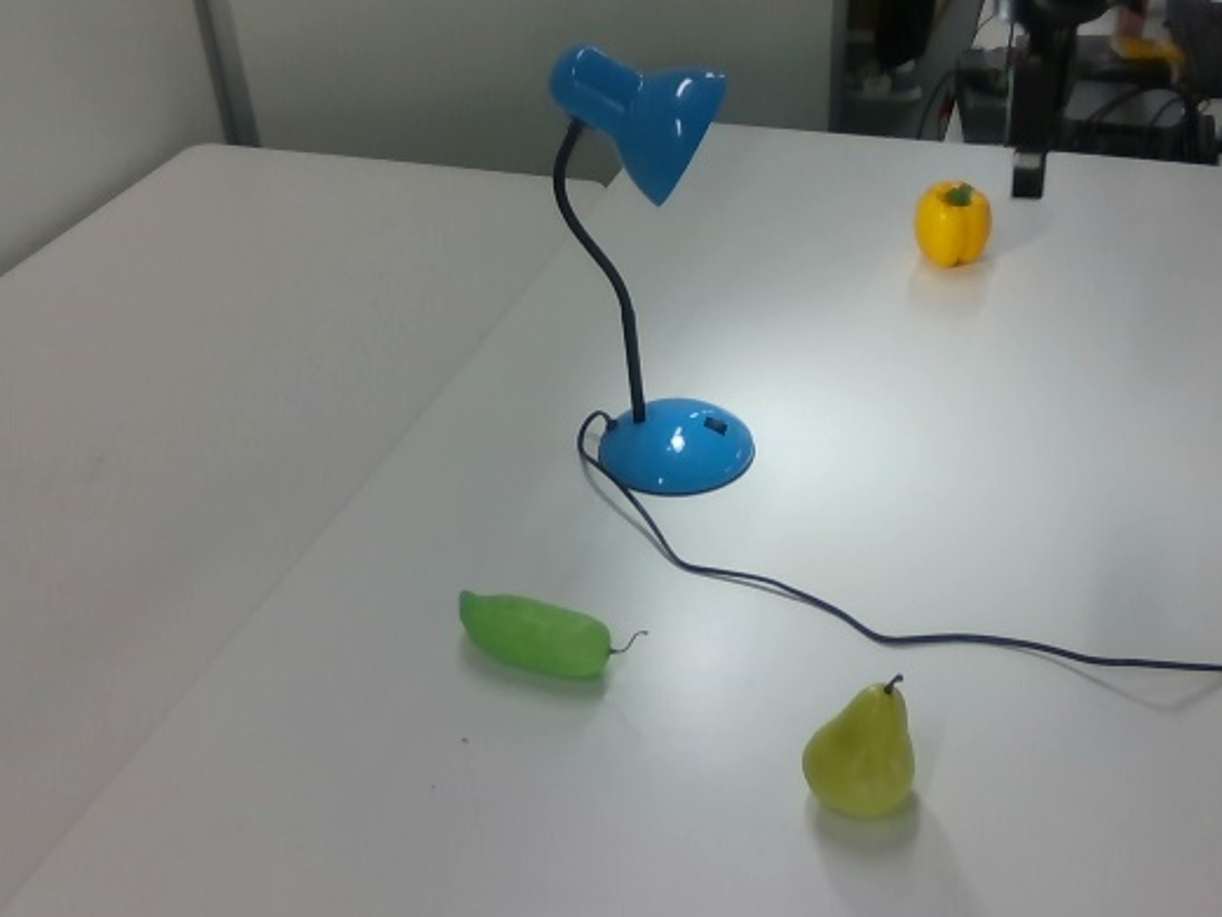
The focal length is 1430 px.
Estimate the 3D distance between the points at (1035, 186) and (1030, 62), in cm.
9.2
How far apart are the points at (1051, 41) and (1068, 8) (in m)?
0.02
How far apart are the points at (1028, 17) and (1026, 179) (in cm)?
10.6
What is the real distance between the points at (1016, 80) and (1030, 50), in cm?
3.4
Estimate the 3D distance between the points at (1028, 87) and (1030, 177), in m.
0.07
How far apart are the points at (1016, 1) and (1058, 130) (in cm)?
14.0
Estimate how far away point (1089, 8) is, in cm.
93.6
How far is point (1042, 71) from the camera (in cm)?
92.5
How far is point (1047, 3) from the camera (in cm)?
93.0
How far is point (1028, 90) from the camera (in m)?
0.93
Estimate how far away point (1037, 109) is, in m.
0.94
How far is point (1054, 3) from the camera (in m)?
0.93
